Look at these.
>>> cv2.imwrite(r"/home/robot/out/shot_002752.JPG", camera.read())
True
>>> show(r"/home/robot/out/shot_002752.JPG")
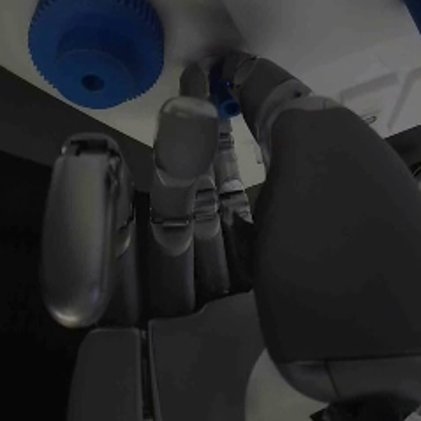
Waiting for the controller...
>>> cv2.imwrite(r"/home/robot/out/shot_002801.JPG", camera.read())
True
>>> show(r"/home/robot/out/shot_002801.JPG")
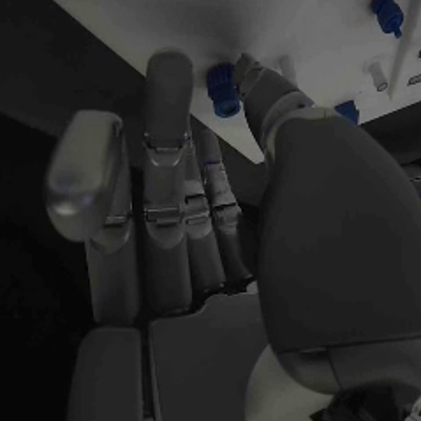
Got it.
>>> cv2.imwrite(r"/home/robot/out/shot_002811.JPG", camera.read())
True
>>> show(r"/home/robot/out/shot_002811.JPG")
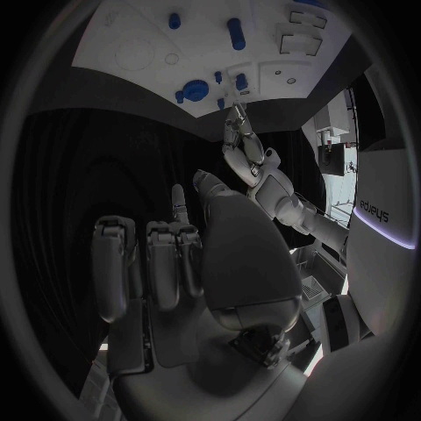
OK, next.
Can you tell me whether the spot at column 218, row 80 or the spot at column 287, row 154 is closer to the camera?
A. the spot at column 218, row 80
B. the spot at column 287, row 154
A. the spot at column 218, row 80
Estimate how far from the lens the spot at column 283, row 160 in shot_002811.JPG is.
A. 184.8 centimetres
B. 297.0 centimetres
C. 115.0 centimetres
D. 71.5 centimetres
C. 115.0 centimetres
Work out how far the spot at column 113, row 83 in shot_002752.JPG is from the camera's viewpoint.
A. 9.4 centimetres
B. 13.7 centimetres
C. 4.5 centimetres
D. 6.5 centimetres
A. 9.4 centimetres
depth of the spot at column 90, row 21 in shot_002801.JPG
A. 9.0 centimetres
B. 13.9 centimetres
A. 9.0 centimetres
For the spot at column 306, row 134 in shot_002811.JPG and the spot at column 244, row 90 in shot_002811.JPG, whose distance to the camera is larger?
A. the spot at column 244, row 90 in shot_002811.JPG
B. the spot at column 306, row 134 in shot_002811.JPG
B. the spot at column 306, row 134 in shot_002811.JPG
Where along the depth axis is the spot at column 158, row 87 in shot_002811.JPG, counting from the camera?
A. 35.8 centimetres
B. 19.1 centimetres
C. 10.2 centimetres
B. 19.1 centimetres
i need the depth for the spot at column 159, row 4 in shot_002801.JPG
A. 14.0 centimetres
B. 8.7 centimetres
B. 8.7 centimetres
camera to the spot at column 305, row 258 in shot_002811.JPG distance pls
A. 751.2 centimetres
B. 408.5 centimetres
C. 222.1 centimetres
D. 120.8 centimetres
C. 222.1 centimetres
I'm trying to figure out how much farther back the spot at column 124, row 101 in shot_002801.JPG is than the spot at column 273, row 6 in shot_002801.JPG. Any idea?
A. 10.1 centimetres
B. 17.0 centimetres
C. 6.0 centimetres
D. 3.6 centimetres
C. 6.0 centimetres
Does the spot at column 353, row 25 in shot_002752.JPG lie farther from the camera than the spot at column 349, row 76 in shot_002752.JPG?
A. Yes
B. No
B. No
